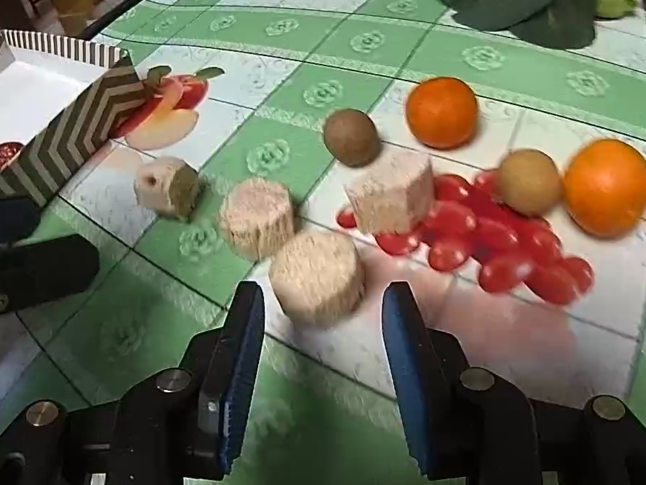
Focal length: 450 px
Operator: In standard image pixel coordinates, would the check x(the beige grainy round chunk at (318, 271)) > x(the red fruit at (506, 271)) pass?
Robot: no
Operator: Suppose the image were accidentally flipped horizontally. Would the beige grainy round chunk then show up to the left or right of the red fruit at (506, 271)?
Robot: right
